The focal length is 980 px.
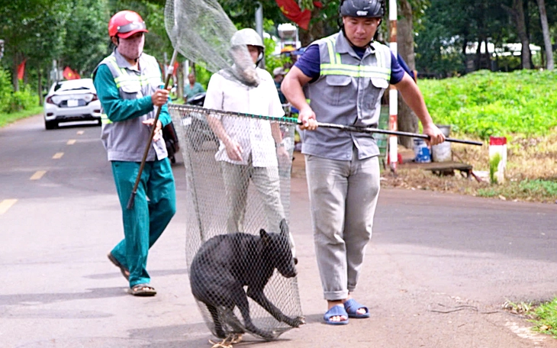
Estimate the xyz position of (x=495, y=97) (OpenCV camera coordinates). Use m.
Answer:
(5.71, -2.02, 25.84)

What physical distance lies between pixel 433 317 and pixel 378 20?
1733 mm

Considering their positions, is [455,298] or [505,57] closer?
[455,298]

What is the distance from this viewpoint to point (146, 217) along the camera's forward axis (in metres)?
6.48

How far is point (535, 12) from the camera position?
67.2 m

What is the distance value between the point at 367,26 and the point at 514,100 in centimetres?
2009

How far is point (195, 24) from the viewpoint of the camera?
526 cm

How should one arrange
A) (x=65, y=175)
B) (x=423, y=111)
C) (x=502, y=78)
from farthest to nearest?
(x=502, y=78) > (x=65, y=175) > (x=423, y=111)

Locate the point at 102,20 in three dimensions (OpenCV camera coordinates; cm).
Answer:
(-1321, -1149, 7375)

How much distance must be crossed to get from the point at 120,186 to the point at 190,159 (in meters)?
1.39

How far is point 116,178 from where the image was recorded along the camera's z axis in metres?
6.47

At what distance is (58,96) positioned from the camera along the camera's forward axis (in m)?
30.0

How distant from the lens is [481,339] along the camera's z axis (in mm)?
5129

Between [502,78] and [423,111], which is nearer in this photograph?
[423,111]

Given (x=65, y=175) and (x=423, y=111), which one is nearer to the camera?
(x=423, y=111)

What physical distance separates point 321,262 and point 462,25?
67.0m

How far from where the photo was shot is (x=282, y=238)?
507 centimetres

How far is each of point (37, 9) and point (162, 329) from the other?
34060 mm

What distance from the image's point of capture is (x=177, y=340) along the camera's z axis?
5.33 m

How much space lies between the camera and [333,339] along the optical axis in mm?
5234

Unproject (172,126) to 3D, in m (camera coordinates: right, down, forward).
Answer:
(-0.95, -0.43, 8.75)

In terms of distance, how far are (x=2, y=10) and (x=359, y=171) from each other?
104ft

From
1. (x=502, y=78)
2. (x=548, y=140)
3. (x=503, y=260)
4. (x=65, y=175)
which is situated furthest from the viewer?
(x=502, y=78)
